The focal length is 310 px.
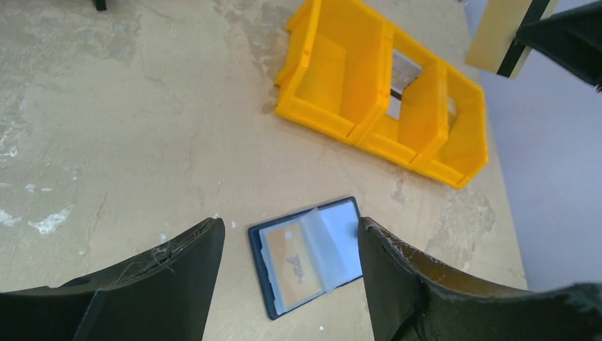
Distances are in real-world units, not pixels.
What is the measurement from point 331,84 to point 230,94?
0.159 metres

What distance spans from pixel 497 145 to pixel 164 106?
0.705m

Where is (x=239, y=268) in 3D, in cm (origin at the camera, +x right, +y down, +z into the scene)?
(-7.1, 10.1, 32.5)

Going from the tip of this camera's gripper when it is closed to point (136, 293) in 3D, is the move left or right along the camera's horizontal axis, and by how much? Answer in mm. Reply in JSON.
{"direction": "left", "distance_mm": 32}

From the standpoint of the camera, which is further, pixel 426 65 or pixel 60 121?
pixel 426 65

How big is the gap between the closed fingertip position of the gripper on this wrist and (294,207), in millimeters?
228

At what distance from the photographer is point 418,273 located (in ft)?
0.265

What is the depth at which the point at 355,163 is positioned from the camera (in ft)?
1.460

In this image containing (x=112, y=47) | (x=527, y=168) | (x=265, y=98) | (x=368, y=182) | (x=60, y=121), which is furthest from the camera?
(x=527, y=168)

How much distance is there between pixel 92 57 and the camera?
11.44 inches

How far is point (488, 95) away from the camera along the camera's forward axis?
0.719 meters

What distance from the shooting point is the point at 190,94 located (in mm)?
335

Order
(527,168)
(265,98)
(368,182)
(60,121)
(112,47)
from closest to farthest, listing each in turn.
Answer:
(60,121) < (112,47) < (265,98) < (368,182) < (527,168)

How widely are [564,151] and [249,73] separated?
24.64 inches

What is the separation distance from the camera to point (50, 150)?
0.851 feet

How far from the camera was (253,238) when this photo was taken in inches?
13.19

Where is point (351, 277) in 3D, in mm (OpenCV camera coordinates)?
(58, 132, 386)

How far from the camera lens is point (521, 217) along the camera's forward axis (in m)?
0.660

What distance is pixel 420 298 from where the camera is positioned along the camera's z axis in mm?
71

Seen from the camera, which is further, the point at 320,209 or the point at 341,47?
the point at 341,47

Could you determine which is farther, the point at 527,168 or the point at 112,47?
the point at 527,168

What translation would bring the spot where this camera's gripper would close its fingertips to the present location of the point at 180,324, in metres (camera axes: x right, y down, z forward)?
(-0.032, 0.023, -0.052)

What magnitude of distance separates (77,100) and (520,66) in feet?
1.382

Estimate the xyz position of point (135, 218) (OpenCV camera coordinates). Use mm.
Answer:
(-159, 42, 283)

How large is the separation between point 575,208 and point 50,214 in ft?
2.645

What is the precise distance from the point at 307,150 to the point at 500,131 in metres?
0.538

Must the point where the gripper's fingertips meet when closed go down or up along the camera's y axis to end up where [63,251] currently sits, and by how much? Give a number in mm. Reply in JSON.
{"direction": "down", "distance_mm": 40}
